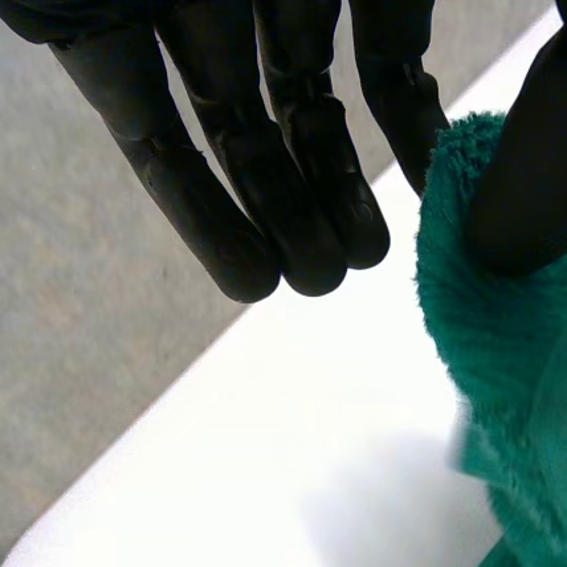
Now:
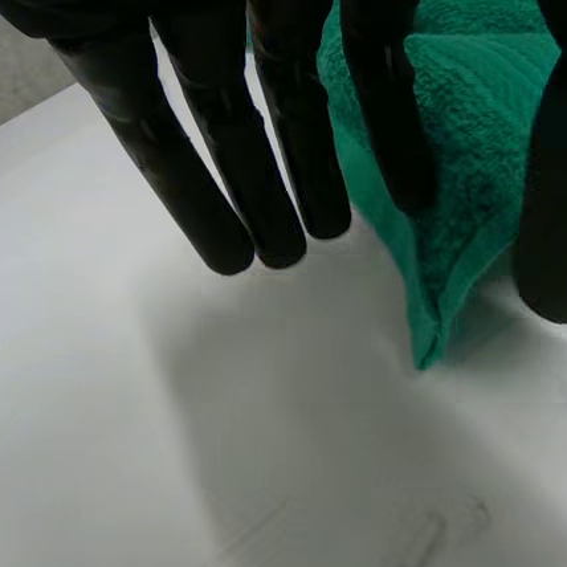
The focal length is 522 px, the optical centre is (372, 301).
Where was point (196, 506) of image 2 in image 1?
out of view
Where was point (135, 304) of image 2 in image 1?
out of view
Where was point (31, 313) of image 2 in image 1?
out of view
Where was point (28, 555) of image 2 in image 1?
out of view
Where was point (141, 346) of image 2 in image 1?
out of view
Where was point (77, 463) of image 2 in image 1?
out of view
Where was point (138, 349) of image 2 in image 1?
out of view
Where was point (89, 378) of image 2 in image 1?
out of view
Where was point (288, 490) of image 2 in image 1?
out of view
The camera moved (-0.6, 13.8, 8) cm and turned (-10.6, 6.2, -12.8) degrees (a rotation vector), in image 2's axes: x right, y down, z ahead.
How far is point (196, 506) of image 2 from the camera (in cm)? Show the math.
In image 1: out of view, so can't triangulate
Depth ≈ 19.7 cm
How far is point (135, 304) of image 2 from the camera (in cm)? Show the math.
In image 1: out of view, so can't triangulate
Depth ≈ 27.7 cm
